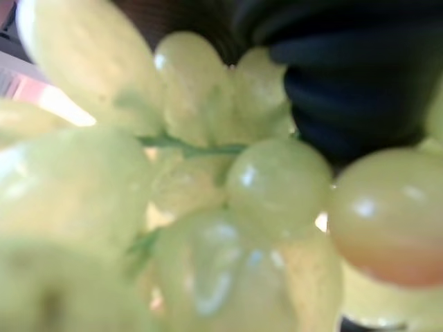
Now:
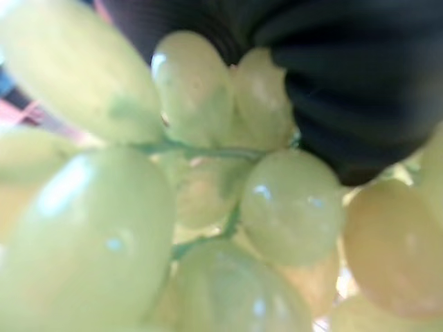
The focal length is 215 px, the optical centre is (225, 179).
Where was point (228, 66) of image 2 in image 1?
moved
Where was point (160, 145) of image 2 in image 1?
moved
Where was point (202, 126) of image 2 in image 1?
moved
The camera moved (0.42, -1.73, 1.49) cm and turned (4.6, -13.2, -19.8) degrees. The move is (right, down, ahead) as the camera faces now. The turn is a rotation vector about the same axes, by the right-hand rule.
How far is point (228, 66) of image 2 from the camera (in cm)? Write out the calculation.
In image 1: it moved, so can't triangulate
Estimated depth ≈ 7.2 cm
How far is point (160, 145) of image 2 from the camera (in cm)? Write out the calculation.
In image 1: it moved, so can't triangulate
Estimated depth ≈ 6.7 cm
